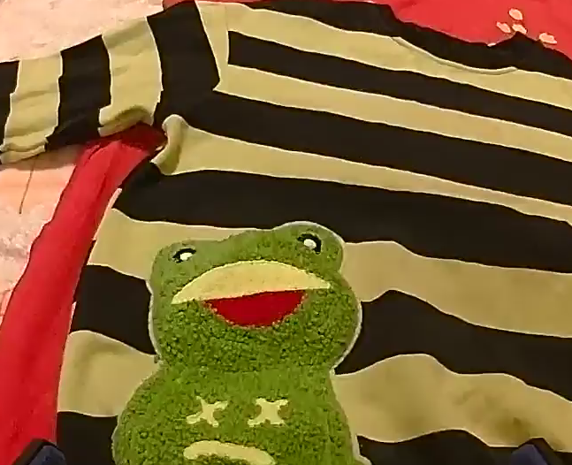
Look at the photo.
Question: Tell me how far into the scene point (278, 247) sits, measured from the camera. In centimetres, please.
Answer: 29 centimetres

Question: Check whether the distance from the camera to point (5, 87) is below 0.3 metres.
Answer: no

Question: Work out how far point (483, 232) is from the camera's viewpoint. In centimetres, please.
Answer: 32 centimetres

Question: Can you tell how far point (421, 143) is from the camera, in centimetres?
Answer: 37 centimetres

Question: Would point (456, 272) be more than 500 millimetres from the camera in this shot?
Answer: no

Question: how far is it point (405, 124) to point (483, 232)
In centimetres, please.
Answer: 11 centimetres

